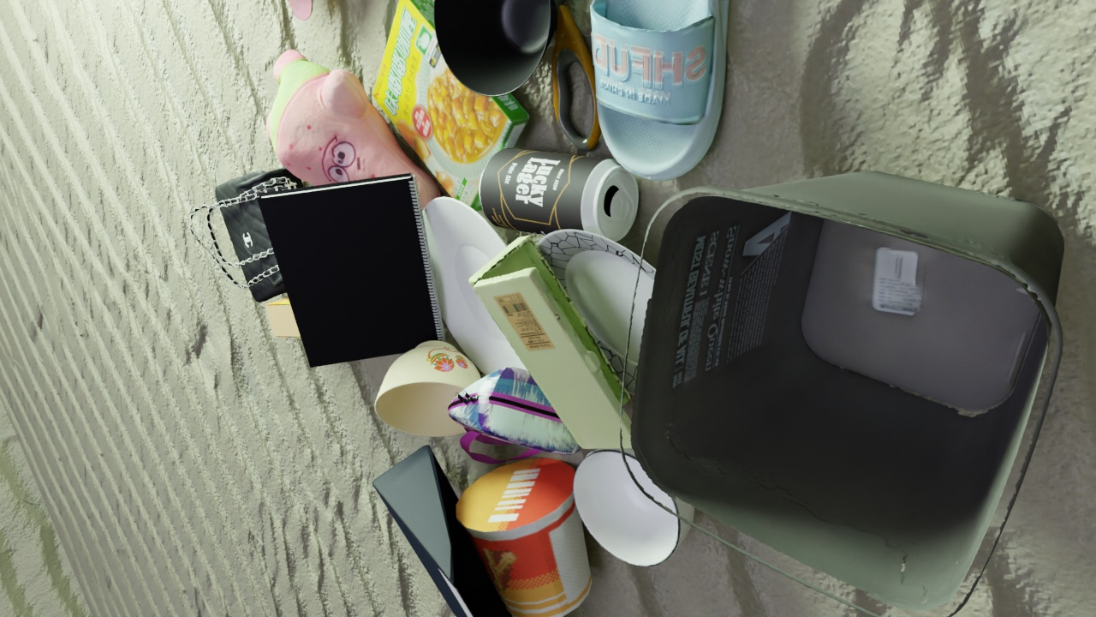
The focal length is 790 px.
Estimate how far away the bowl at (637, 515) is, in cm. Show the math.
Opposite edges: (578, 467), (675, 548)
Real size ≈ 11.6 cm
Size in the image = sqrt((675 - 578)^2 + (548 - 467)^2) = 126 px
Distance from the camera = focal length * real size / size in the image = 790 * 11.6 / 126 = 72.7 cm
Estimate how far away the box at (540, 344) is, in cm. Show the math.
Opposite edges: (500, 253), (631, 451)
Real size ≈ 20.4 cm
Size in the image = sqrt((631 - 500)^2 + (451 - 253)^2) = 237 px
Distance from the camera = focal length * real size / size in the image = 790 * 20.4 / 237 = 68.0 cm
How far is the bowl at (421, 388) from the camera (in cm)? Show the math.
Opposite edges: (383, 378), (480, 377)
Real size ≈ 10.4 cm
Size in the image = sqrt((480 - 383)^2 + (378 - 377)^2) = 97 px
Distance from the camera = focal length * real size / size in the image = 790 * 10.4 / 97 = 84.7 cm
